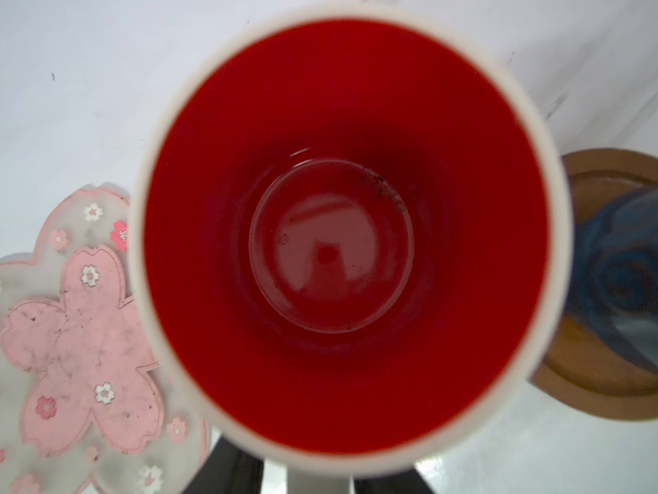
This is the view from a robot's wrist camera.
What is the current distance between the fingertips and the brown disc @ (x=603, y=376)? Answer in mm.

~132mm

